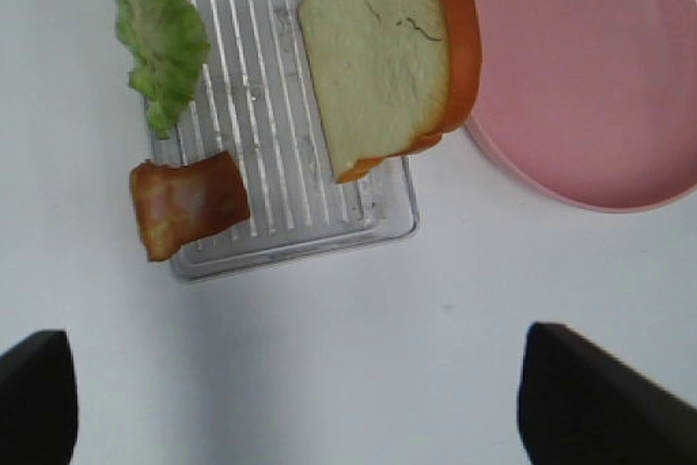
(1) If the plate near (605, 108) were pushed a little toward the right edge of the frame, would it get farther from the centre?
[A] no [B] yes
Solution: B
(2) With pixel x growing to the right, is the lettuce's x-coordinate smaller or larger than the gripper's in the camera image?
[A] smaller [B] larger
Solution: A
(3) Which answer, left or right, is the mistaken side of the gripper where the lettuce sits in the camera view?
[A] left [B] right
Solution: B
